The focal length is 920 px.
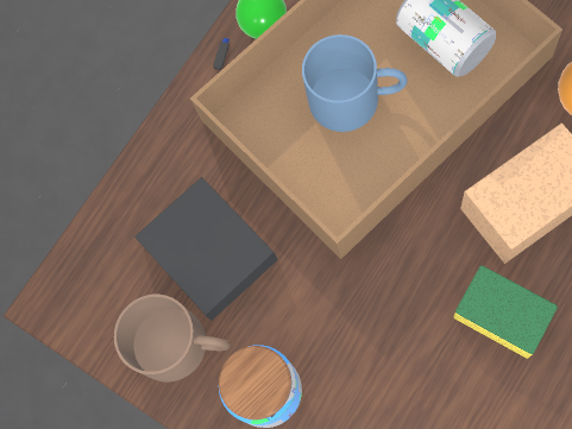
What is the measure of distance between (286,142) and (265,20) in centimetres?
15.6

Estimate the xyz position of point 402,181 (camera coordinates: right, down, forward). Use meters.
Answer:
(0.136, -0.039, 1.070)

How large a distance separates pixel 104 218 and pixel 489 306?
492 millimetres

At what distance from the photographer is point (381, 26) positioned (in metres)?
1.210

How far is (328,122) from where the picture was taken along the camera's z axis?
1.155 meters

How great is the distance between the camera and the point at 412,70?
3.894 feet

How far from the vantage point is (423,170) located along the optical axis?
1.109m

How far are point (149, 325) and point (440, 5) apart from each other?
0.530 meters

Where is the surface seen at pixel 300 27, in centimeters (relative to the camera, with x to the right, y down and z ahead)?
(1.9, -24.3, 119.8)

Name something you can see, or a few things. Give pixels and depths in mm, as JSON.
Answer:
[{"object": "jar", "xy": [259, 386], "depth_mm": 998}, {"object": "mug", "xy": [162, 339], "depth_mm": 1122}, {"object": "can", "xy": [445, 27], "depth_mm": 1121}, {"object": "box", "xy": [533, 193], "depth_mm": 1053}]

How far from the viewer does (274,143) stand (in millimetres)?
1180

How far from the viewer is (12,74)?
2310mm

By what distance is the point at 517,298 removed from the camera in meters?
1.051

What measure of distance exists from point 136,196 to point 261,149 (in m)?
0.171

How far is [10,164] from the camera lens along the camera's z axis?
2.240 metres
